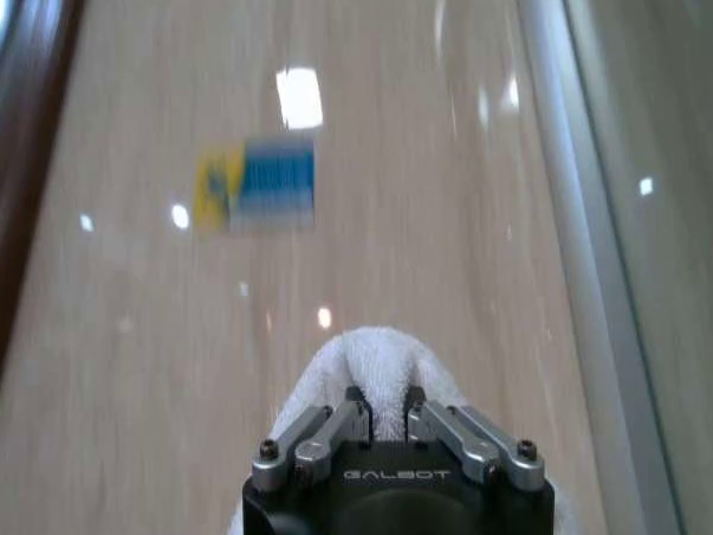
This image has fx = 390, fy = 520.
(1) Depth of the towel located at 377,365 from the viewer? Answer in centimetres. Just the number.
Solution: 20.5
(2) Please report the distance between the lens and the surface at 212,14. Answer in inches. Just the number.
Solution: 16.5
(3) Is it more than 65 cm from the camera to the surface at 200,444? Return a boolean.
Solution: false
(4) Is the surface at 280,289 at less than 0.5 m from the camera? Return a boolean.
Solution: true
